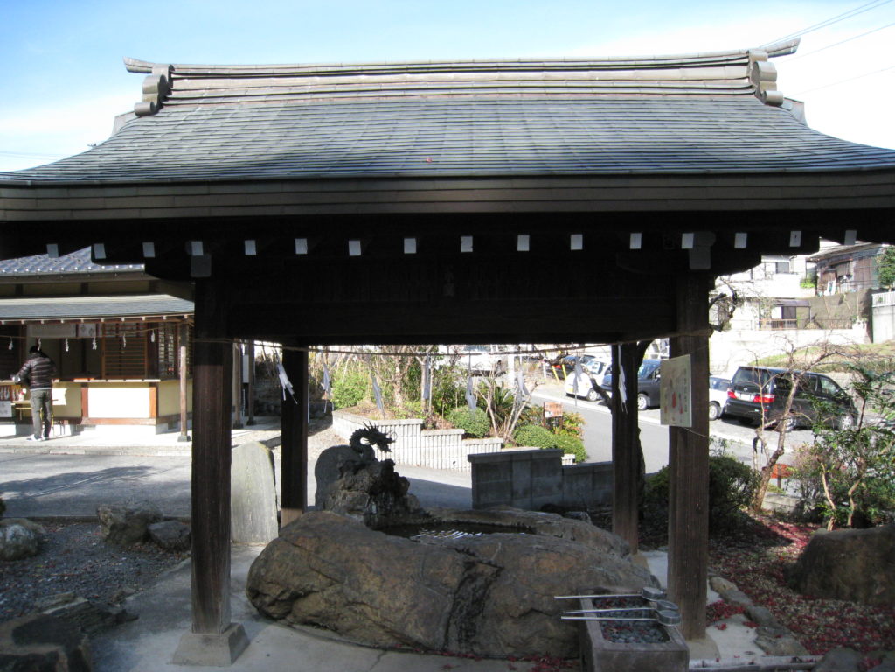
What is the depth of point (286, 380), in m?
6.121
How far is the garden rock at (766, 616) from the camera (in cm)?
536.7
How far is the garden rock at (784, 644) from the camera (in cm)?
491.0
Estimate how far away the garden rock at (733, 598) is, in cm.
586.3
